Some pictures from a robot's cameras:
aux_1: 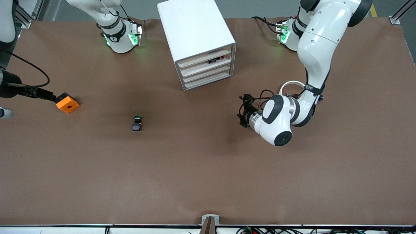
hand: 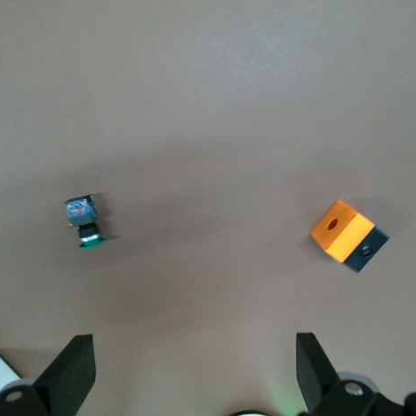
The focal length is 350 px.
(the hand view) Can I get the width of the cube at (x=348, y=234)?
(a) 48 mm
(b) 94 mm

b

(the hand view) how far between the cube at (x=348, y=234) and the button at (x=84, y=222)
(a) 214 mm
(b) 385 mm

b

